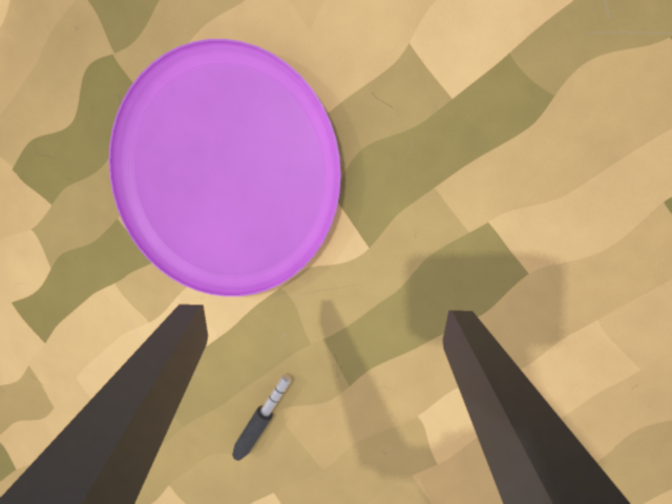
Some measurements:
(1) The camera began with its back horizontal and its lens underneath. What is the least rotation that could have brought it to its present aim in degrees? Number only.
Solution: 16
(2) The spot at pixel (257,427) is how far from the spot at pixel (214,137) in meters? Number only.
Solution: 0.17
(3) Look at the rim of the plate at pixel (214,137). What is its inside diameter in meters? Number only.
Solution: 0.13
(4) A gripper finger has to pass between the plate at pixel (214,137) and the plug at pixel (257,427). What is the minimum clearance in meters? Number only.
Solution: 0.05
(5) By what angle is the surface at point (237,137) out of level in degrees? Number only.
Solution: 0
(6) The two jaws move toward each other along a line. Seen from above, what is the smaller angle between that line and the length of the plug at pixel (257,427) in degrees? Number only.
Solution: 61
